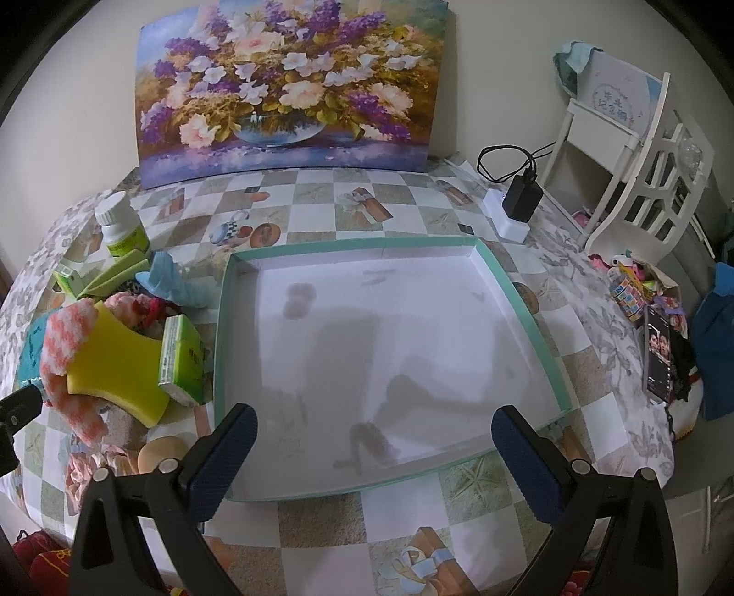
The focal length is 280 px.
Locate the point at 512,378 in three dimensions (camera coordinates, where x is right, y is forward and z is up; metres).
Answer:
(0.137, 0.246, -0.054)

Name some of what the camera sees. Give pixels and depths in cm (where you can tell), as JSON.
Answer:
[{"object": "sock", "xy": [69, 349]}, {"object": "flower painting", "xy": [294, 87], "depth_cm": 34.5}, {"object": "charger block", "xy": [519, 206], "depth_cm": 35.9}, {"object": "white chair", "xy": [642, 161]}, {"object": "shallow teal-rimmed white tray", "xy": [519, 306], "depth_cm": 27.3}]

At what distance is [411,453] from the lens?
0.656ft

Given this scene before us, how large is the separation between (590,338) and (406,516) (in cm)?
32.6

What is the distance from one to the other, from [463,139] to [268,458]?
68.1cm

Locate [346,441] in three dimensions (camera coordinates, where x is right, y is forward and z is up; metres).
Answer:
(-0.019, 0.200, -0.089)

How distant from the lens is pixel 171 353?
0.572 ft

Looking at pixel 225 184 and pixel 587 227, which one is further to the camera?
pixel 587 227

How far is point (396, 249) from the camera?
1.016 feet

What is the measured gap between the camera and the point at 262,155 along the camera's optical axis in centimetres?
42.0

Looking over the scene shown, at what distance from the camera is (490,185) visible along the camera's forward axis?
511mm

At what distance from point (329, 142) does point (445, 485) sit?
0.53m

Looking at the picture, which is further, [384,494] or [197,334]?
[197,334]

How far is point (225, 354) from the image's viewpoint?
0.703 ft

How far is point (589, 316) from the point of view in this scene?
32.4cm

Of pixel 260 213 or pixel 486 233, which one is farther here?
pixel 486 233

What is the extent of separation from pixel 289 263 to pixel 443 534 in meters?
0.29

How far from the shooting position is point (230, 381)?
0.689ft
